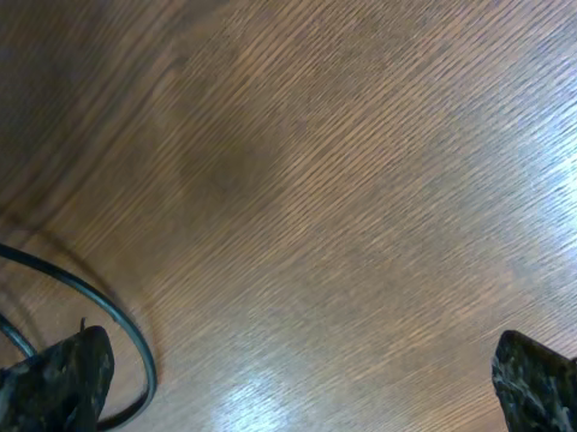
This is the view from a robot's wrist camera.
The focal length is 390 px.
Prompt: depth of the point at [450, 407]
1. 5.6 inches
2. 8.5 inches
Response: 2

Prompt: Using depth, how far is the point at [319, 77] from the point at [450, 407]?
1. 13.1 inches
2. 4.3 inches
3. 7.5 inches
Response: 3

Prompt: Between the point at [426, 142] and the point at [190, 91], what's the distance?
1. 4.3 inches
2. 17.0 inches
3. 8.6 inches
Response: 1

Prompt: Which is closest to the camera between the point at [410, 366] and the point at [190, 91]?
1. the point at [410, 366]
2. the point at [190, 91]
Response: 2

Prompt: Of the point at [304, 381] and the point at [319, 77], is the latter farther from the camera?
1. Yes
2. No
Response: 2

Prompt: So how far away from us is the point at [426, 142] in this picture?
1. 3.8 inches
2. 20.9 inches
3. 6.7 inches
4. 11.8 inches
Response: 3

